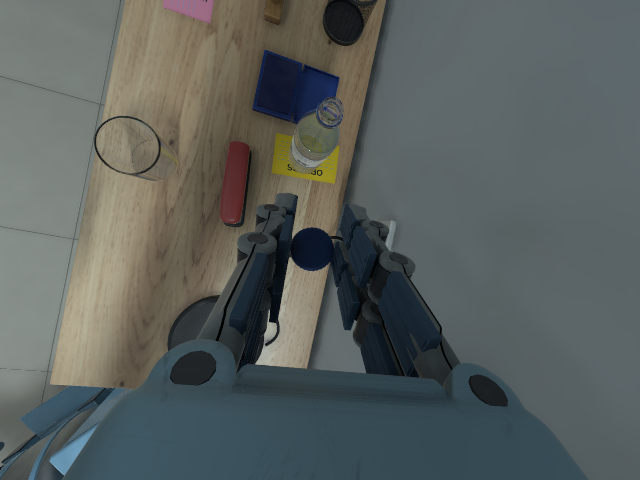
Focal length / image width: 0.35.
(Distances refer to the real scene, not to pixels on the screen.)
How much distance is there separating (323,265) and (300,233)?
2.7 centimetres

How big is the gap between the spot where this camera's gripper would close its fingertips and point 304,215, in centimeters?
34.8

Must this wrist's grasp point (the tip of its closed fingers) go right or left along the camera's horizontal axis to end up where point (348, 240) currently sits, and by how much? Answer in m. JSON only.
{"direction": "right", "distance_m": 0.018}

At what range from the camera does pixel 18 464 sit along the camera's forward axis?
2.123 ft

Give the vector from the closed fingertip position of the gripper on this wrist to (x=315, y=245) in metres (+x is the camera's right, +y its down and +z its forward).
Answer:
(-0.001, 0.000, 0.021)

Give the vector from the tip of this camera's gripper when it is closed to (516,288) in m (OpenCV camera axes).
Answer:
(0.124, 0.026, 0.003)

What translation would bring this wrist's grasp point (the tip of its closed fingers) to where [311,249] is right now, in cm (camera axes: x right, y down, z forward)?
(-0.4, 0.2, 2.0)

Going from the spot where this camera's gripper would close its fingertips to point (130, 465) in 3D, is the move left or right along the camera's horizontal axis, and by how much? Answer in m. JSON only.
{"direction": "left", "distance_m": 0.023}

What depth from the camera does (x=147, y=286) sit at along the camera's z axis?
1.439ft

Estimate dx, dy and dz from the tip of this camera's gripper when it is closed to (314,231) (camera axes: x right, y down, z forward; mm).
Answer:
(-2, -10, 21)

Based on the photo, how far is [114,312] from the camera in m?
0.43

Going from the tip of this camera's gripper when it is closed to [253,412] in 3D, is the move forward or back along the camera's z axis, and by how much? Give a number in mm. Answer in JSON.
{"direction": "back", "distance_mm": 109}

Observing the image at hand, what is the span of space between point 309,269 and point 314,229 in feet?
0.09

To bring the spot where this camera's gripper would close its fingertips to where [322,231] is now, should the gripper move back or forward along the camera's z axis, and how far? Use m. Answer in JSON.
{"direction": "forward", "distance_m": 0.022}

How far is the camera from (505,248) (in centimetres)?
16.4

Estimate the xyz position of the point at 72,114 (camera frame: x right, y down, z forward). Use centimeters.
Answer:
(-106.2, -53.9, 105.3)

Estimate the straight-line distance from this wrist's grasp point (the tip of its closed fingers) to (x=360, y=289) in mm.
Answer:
38

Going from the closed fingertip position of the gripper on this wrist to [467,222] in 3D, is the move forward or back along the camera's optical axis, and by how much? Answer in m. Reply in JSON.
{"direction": "forward", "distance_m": 0.051}

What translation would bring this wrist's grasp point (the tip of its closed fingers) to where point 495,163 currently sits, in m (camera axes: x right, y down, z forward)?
(0.135, -0.062, 0.036)

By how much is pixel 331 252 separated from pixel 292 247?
2.7cm
